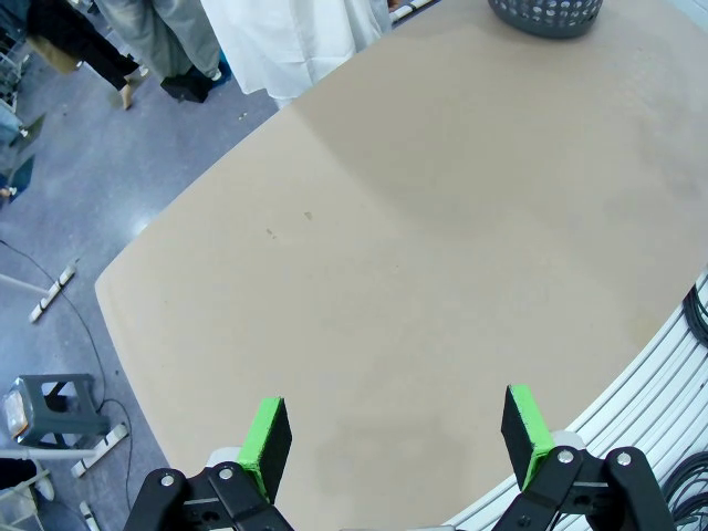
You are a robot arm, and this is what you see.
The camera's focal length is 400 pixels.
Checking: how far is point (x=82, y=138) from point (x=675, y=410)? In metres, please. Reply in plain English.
It's about 3.02 m.
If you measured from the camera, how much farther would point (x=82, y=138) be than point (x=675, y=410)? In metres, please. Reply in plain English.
That's about 1.67 m.
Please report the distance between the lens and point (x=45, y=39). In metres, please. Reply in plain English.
Its depth is about 1.50 m.
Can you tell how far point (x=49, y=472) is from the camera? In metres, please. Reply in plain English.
1.54 m.
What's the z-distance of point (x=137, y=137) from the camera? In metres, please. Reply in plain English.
It's roughly 1.93 m from the lens.
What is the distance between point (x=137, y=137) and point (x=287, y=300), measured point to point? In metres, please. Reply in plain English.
About 1.98 m.
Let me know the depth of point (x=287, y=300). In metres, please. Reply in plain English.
Somewhere near 0.49 m.
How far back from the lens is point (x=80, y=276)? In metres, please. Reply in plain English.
Roughly 1.78 m from the viewpoint.
